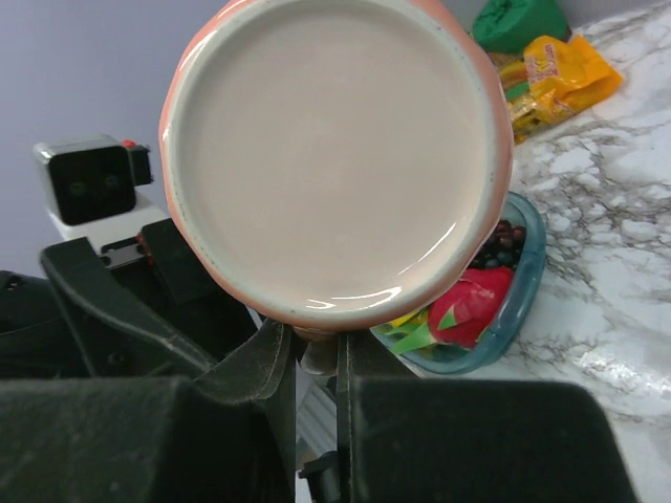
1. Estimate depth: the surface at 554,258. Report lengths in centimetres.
53.0 cm
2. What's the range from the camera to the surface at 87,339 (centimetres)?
18.8 cm
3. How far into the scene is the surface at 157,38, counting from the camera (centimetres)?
55.8 cm
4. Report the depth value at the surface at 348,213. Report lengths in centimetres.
8.4 cm
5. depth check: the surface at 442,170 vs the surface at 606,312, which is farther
the surface at 606,312
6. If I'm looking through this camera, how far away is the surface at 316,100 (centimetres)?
7.9 cm
